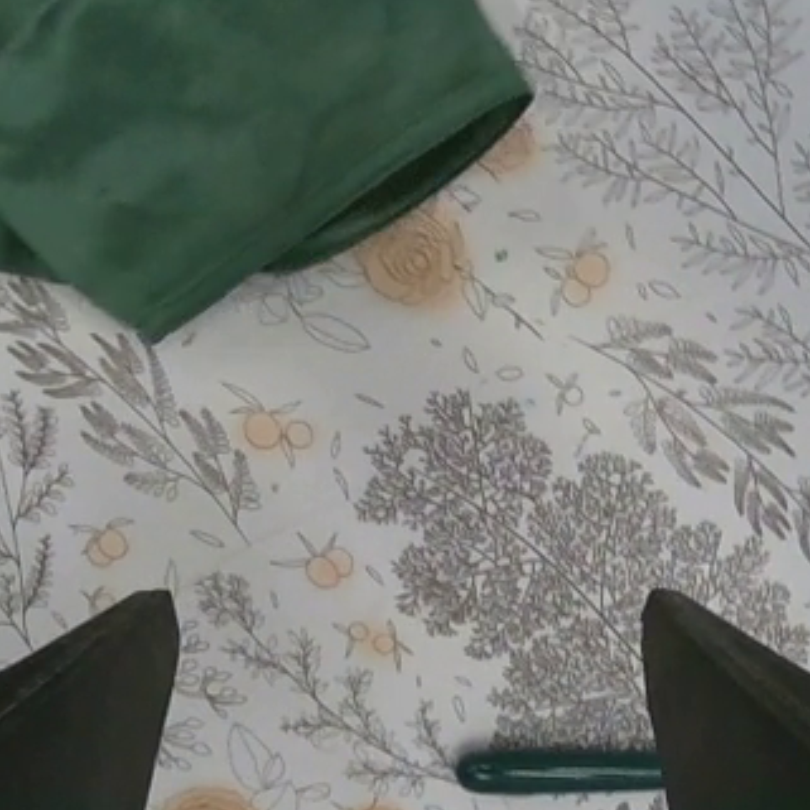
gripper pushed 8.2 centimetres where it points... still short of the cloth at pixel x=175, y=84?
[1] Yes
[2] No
[1]
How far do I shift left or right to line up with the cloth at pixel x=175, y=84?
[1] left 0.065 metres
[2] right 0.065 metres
[1]
